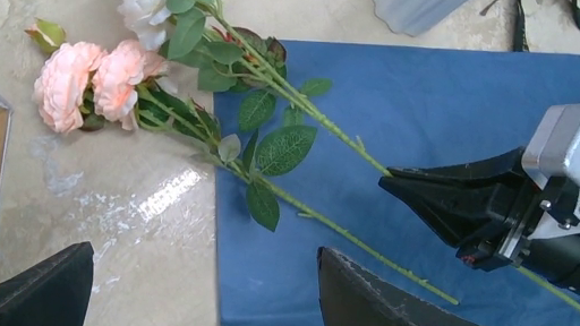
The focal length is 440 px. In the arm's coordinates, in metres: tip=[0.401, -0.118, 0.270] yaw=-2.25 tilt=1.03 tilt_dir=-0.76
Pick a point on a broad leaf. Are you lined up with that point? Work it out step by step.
Broad leaf: at (284, 146)
Where the gripper would land if it went straight down: (176, 258)
Offset right in the picture ≈ 0.078 m
Offset up in the picture ≈ 0.083 m
Picture right, in the arm's axes = (cos(yaw), sin(yaw)) = (cos(-2.25), sin(-2.25)) = (-0.628, -0.778)
Picture up, in the arm's axes = (-sin(yaw), cos(yaw)) = (0.778, -0.628)
Move = offset right × picture right + offset up × picture up = 0.078 × (-0.628, -0.778) + 0.083 × (0.778, -0.628) = (0.016, -0.113) m
Target = tip + move = (0.401, -0.118) + (0.016, -0.113) = (0.417, -0.231) m
Distance to move = √(0.016² + (-0.113)²) = 0.114 m
Lined up (within 0.02 m)? 0.114 ≥ 0.02, so no
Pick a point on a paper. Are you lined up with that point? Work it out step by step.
Paper: at (423, 106)
Where the gripper would land if it went straight down: (176, 258)
Offset right in the picture ≈ 0.254 m
Offset up in the picture ≈ 0.156 m
Picture right, in the arm's axes = (cos(yaw), sin(yaw)) = (cos(-2.25), sin(-2.25)) = (-0.628, -0.778)
Picture up, in the arm's axes = (-sin(yaw), cos(yaw)) = (0.778, -0.628)
Move = offset right × picture right + offset up × picture up = 0.254 × (-0.628, -0.778) + 0.156 × (0.778, -0.628) = (-0.038, -0.296) m
Target = tip + move = (0.401, -0.118) + (-0.038, -0.296) = (0.363, -0.414) m
Distance to move = √((-0.038)² + (-0.296)²) = 0.298 m
Lined up (within 0.02 m)? 0.298 ≥ 0.02, so no
